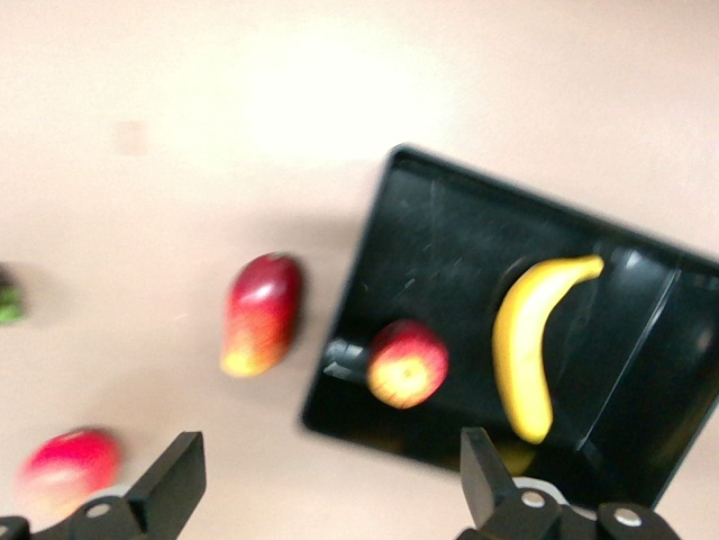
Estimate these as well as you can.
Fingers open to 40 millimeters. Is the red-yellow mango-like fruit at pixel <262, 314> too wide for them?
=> Yep.
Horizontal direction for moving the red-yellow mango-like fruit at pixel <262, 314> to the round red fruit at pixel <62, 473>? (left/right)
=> Left.
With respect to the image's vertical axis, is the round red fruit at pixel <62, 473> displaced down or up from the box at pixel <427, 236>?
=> Down.
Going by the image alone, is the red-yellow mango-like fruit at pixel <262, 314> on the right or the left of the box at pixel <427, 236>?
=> Left.
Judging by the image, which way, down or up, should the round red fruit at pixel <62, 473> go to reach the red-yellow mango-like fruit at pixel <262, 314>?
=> Up.
